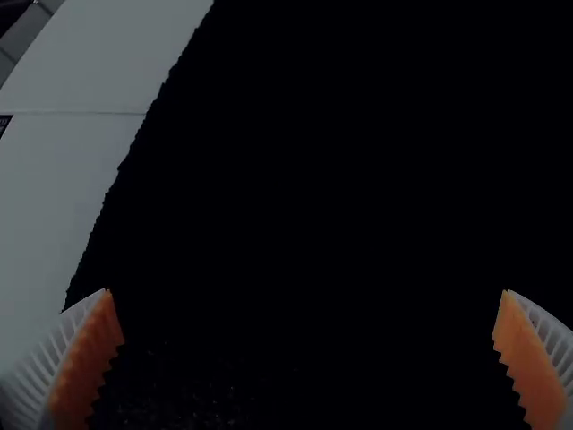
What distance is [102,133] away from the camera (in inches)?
11.51

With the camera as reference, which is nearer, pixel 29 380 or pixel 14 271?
pixel 29 380

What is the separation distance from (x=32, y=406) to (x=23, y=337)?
0.197 meters

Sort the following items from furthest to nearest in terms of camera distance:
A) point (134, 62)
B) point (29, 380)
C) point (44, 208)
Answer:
point (134, 62) → point (44, 208) → point (29, 380)

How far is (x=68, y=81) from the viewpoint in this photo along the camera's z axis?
326 millimetres

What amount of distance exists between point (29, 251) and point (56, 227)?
25 millimetres

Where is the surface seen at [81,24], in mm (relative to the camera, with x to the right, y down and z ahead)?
(-209, -180, 364)

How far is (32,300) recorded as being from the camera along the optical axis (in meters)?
0.238

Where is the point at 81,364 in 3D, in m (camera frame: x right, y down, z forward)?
(-0.046, 0.028, 0.085)

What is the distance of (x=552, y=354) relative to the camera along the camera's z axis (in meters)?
0.085

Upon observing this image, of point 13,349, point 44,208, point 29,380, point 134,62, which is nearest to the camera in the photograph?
point 29,380

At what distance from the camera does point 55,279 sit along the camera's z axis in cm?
24.3

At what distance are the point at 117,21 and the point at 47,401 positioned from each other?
36.7 centimetres

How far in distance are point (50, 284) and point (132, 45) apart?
194 mm

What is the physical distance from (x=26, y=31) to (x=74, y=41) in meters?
1.029

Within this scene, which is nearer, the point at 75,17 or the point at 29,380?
the point at 29,380

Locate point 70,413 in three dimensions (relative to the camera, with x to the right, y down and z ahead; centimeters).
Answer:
(-4.6, 3.6, 7.6)

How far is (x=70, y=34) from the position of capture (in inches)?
14.14

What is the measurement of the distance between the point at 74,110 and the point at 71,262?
0.124m

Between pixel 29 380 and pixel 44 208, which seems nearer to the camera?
pixel 29 380

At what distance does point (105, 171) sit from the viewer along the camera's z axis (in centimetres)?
27.7

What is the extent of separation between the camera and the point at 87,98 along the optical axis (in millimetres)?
312

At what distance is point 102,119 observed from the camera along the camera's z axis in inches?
11.76
